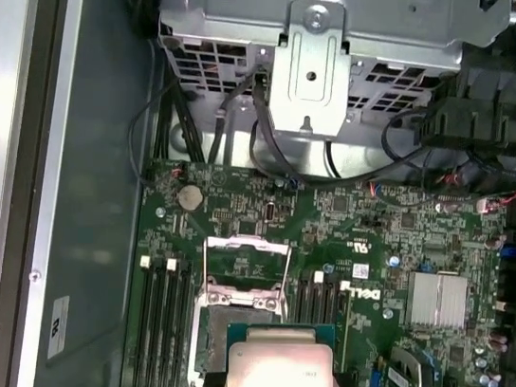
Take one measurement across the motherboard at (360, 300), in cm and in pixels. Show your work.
Actual size ≈ 30.1 cm
Endpoints: (130, 294), (495, 305)
Apparent size = √((495 - 130)² + (305 - 294)²) = 365 px
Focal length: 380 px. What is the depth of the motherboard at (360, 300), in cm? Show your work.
Depth = focal length × actual size / apparent size = 380 × 30.1 / 365 = 31.3 cm
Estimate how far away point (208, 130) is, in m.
0.328
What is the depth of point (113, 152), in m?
0.236
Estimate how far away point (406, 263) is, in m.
0.311
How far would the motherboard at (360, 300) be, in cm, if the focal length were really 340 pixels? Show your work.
Depth = focal length × actual size / apparent size = 340 × 30.1 / 365 = 28.0 cm
